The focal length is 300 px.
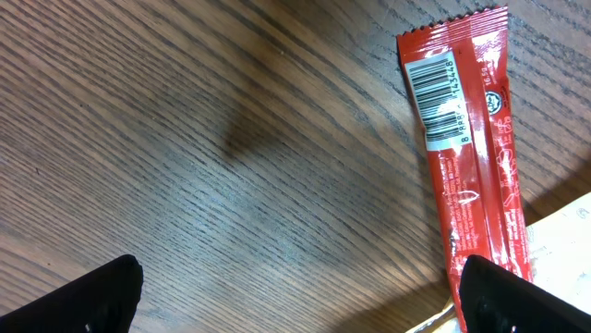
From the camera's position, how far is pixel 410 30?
10.4 cm

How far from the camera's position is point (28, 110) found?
12.7 centimetres

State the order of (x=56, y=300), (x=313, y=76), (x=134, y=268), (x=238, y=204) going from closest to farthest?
(x=56, y=300) → (x=134, y=268) → (x=313, y=76) → (x=238, y=204)

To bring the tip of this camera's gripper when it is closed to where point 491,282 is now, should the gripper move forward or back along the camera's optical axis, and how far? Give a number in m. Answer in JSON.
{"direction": "back", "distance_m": 0.020}

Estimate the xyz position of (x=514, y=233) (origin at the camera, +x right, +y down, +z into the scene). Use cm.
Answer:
(8.7, 2.6, 11.8)

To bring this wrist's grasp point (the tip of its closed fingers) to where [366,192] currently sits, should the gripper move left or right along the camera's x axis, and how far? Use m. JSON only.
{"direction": "right", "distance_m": 0.031}

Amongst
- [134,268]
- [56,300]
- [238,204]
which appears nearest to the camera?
[56,300]

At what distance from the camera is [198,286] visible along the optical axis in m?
0.157

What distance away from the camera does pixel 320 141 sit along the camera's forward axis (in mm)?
122

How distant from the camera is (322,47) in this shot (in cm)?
10.8

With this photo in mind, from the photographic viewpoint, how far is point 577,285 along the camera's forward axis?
132 millimetres

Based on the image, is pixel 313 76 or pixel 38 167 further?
pixel 38 167

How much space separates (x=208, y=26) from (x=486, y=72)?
10.0 centimetres

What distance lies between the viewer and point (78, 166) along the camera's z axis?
136 mm

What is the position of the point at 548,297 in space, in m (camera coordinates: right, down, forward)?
(0.058, 0.030, 0.068)

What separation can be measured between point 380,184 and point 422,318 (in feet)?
0.262

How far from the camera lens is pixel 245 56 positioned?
0.367ft

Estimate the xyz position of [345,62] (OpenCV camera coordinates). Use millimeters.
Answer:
(18, -38, 110)

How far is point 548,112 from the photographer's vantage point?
0.110m

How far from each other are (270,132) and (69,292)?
8.0 centimetres

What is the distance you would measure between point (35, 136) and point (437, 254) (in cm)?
18.8

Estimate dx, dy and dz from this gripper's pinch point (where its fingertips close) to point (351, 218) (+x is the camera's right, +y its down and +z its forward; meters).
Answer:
(0.025, -0.011, 0.039)

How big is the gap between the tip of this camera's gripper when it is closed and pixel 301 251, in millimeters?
48

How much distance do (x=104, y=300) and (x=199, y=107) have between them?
7.3 centimetres

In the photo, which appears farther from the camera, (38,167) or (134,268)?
(38,167)

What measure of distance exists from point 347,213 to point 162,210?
0.283 feet
